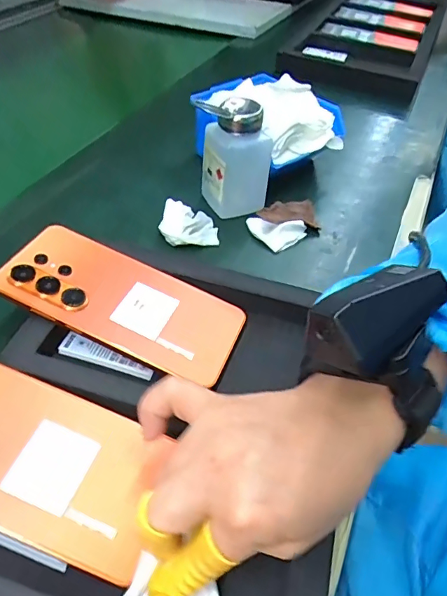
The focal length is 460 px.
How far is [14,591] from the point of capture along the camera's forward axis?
0.206 meters

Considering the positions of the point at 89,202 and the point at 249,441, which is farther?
the point at 89,202

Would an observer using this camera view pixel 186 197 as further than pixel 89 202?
No

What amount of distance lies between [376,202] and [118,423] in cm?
37.8

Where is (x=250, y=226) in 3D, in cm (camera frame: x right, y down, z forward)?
(2.7, -7.0, 45.1)

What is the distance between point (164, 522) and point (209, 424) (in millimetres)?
45

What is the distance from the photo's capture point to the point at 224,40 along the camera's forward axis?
3.123 feet

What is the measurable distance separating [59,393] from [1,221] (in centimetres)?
32.6

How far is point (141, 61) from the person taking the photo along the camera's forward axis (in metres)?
1.214

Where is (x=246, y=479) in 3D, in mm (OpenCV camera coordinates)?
(9, 75, 190)

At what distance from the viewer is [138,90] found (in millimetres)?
1306

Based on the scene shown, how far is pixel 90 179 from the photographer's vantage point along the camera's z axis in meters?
0.579

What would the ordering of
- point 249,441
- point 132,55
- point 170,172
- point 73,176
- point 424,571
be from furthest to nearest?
point 132,55
point 73,176
point 170,172
point 424,571
point 249,441

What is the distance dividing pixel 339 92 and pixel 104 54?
2.639ft

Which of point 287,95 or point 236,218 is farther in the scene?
point 287,95

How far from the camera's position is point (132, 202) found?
0.500 m

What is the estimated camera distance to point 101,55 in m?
1.297

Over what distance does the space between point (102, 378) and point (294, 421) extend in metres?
0.128

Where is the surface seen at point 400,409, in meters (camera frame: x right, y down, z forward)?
(0.084, 0.053, 0.216)

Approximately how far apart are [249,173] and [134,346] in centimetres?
21.9

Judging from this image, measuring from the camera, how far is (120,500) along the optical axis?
9.54 inches

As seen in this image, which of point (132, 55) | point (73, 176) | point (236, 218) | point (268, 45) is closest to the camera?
point (236, 218)

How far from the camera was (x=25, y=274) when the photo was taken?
321 mm
